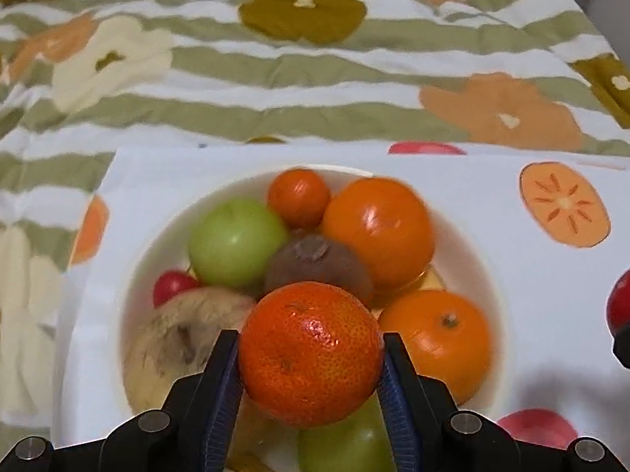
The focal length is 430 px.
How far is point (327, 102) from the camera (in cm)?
62.7
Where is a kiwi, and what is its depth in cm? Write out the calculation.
Position in the image: (320, 262)
Edge pixels: (269, 261), (367, 270)
Size in pixels = sqrt((367 - 269)**2 + (270 - 261)**2) = 98 px
Actual size ~ 4.3 cm
Depth = focal length * actual size / size in pixels = 430 * 4.3 / 98 = 18.9 cm
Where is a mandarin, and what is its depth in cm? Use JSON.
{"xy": [311, 352], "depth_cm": 10.0}
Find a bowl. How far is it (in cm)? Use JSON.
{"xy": [502, 296], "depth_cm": 20.4}
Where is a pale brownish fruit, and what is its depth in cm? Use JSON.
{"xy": [183, 344], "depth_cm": 15.7}
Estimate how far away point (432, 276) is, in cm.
23.9
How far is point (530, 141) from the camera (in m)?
0.58
